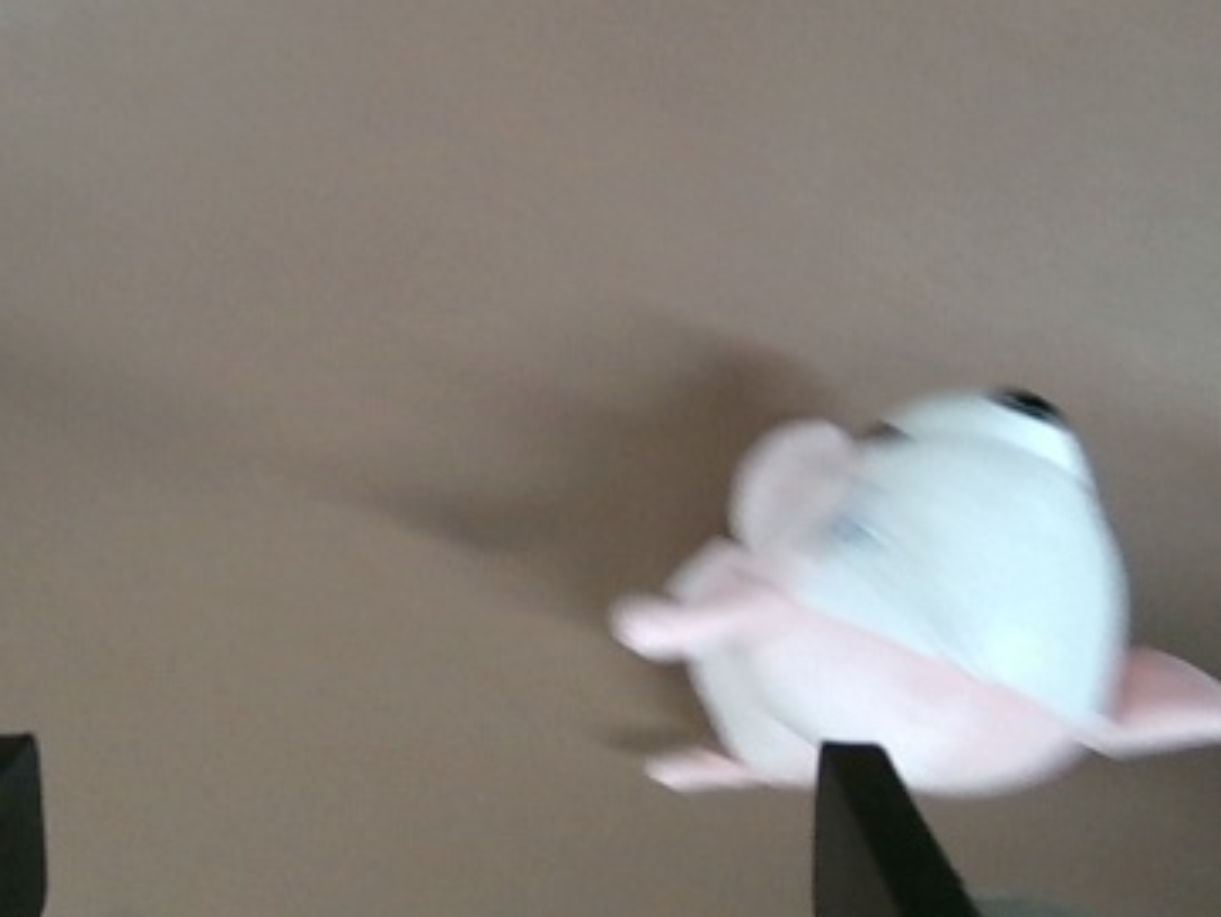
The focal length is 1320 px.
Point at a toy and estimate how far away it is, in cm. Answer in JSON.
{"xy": [911, 593], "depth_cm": 32.4}
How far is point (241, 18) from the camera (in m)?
0.468
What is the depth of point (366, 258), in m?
0.476
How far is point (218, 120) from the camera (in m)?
0.472
